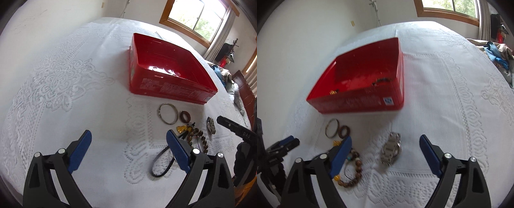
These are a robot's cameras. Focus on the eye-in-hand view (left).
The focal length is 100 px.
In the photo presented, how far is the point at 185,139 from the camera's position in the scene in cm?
17.4

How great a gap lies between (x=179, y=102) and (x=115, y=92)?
0.511 feet

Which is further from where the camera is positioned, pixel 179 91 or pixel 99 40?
pixel 99 40

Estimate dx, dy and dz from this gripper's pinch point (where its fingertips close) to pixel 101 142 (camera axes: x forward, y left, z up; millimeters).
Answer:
(16, 43, -24)

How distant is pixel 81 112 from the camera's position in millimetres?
167

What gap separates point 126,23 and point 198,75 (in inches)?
29.73

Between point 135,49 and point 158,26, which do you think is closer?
point 135,49

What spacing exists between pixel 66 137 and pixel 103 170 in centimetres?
8.0

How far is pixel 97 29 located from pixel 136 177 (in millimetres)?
682

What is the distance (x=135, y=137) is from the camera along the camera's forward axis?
16.2cm

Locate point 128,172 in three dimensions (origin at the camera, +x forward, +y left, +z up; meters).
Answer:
(0.127, 0.001, -0.103)

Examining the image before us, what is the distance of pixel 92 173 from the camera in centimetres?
11.6

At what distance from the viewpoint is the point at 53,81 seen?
0.631ft

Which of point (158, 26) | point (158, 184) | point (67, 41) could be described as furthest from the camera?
point (158, 26)

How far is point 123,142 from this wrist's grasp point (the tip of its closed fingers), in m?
0.035

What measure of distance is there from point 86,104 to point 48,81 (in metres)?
0.142

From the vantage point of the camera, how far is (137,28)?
0.544 metres

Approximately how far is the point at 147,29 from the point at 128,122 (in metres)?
0.807

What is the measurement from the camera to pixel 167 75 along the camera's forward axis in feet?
0.538

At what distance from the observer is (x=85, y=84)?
202mm

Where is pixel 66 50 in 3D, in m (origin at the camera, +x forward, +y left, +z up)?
(0.274, 0.234, 0.210)

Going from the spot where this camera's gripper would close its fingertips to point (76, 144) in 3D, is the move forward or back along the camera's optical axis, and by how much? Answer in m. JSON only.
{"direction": "back", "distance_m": 0.053}

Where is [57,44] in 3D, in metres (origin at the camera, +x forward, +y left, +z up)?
(0.298, 0.329, 0.283)

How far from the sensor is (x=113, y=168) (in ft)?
0.418

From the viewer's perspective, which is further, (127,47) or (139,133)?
(127,47)

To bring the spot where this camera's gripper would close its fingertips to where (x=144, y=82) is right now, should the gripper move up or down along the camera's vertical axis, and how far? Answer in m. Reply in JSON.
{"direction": "up", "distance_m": 0.079}

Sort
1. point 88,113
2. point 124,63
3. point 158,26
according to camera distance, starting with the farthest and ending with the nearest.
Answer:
point 158,26, point 124,63, point 88,113
